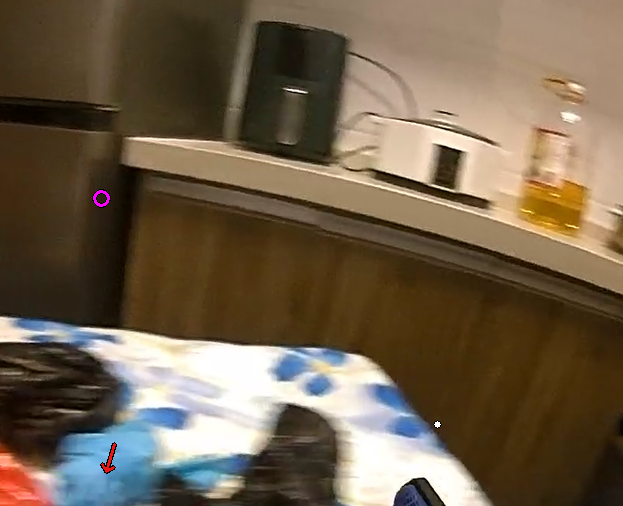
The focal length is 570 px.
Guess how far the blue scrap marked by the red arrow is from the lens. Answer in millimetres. roughly 226 mm
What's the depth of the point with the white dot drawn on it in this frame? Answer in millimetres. roughly 924 mm
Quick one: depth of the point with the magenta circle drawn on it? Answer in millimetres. roughly 861 mm
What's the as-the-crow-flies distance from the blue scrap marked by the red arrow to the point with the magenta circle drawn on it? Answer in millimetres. roughly 707 mm
